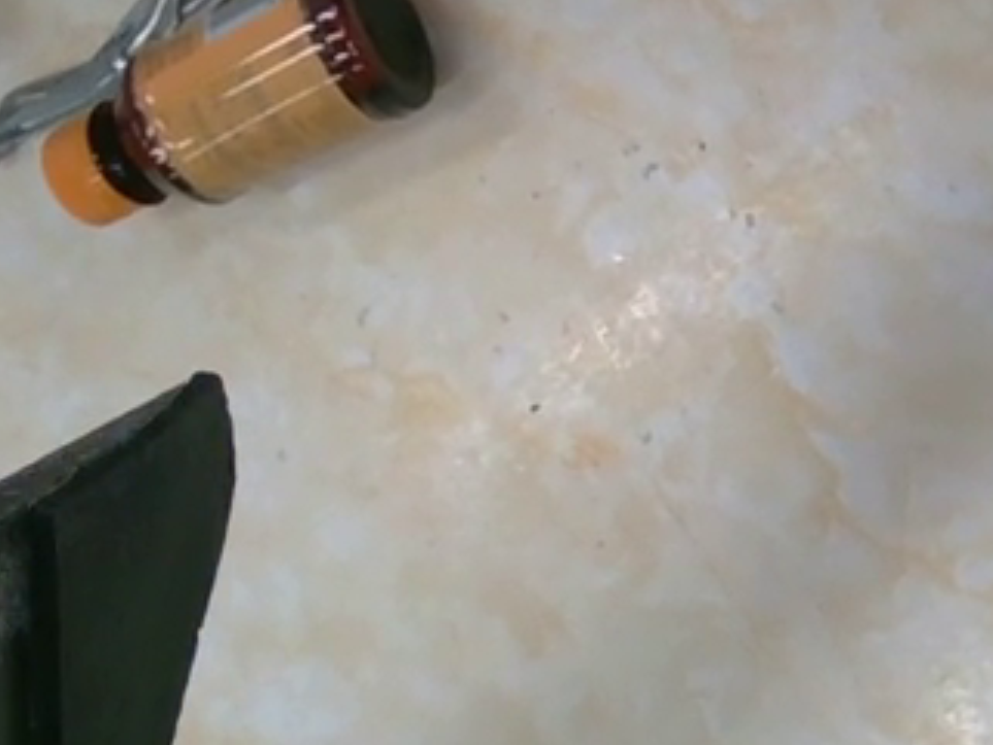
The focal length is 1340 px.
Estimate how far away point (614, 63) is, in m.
0.339
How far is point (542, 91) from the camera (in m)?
0.344
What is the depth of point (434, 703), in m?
0.357
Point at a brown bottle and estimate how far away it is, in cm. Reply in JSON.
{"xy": [304, 63], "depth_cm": 31.4}
